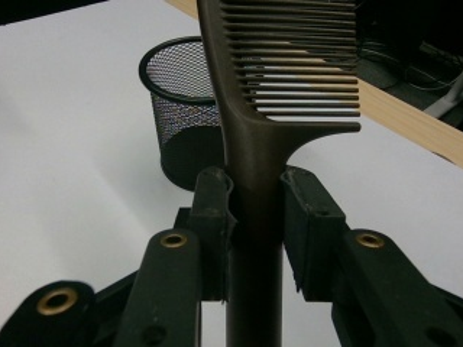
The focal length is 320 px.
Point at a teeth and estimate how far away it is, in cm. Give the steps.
Position in the image: (291, 38)
Edges: (232, 58), (355, 58)
Size in pixels = 355 - 232 = 123 px
Real size ≈ 4.0 cm
Depth = focal length · real size / size in pixels = 320 · 4.0 / 123 = 10.4 cm
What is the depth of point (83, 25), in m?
0.474
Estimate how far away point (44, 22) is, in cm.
47.4
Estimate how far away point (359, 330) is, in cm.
6.4
